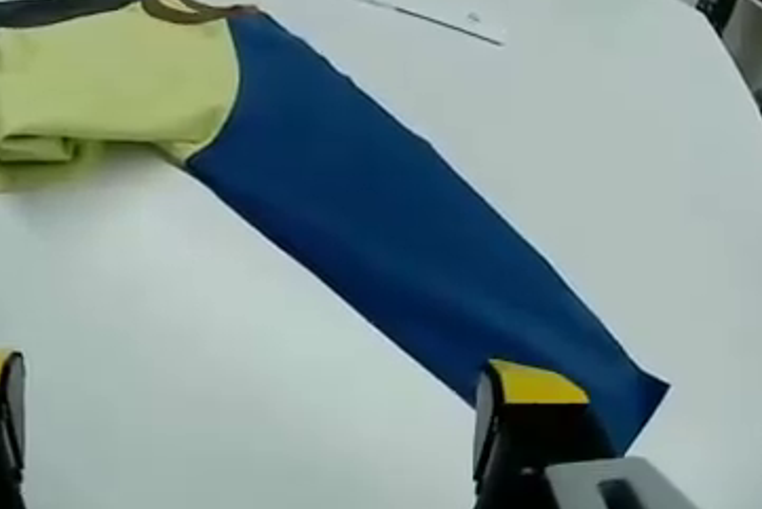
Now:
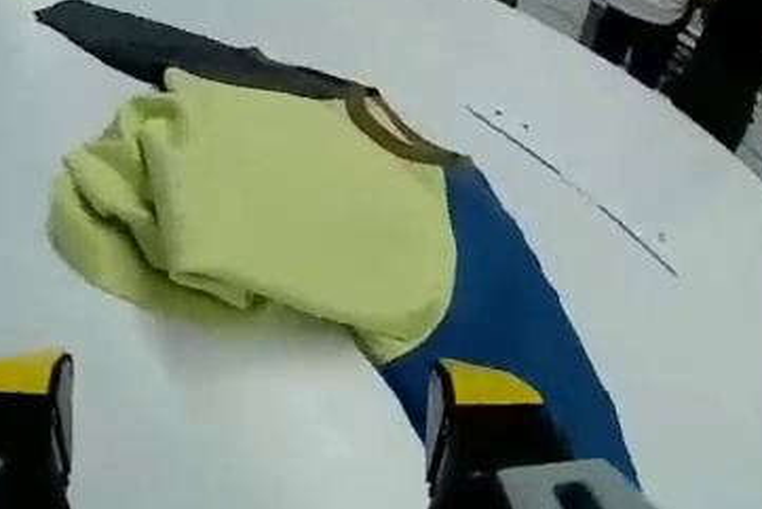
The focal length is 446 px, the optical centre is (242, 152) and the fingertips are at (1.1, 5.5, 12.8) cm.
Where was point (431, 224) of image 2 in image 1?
[218, 59]
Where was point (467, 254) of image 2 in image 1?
[251, 70]
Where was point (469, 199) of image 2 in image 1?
[253, 33]
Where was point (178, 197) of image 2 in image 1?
[4, 104]
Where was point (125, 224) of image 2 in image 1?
out of view
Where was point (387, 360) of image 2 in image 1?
[185, 158]
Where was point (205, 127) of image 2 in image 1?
[26, 56]
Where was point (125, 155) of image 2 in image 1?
out of view
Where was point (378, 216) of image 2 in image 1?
[169, 67]
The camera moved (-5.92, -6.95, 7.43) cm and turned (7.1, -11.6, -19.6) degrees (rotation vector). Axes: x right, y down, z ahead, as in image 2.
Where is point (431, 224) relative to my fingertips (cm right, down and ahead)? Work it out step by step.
In image 1: (218, 59)
Lens distortion: too large to triangulate
Depth ≈ 27.8 cm
Right of the camera ≈ 12.8 cm
Down from the camera ≈ 4.9 cm
From the fingertips = (right, down, depth) - fingertips = (12.8, 4.9, 27.8) - (1.1, 5.5, 12.8) = (11.7, -0.6, 15.0) cm
Is that point where the fingertips would close? no
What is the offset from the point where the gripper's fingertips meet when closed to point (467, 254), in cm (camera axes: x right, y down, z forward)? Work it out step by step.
In image 1: (251, 70)
Lens distortion: too large to triangulate
Depth ≈ 25.8 cm
Right of the camera ≈ 14.6 cm
Down from the camera ≈ 6.7 cm
From the fingertips = (right, down, depth) - fingertips = (14.6, 6.7, 25.8) - (1.1, 5.5, 12.8) = (13.5, 1.2, 13.0) cm
Is that point where the fingertips would close? no
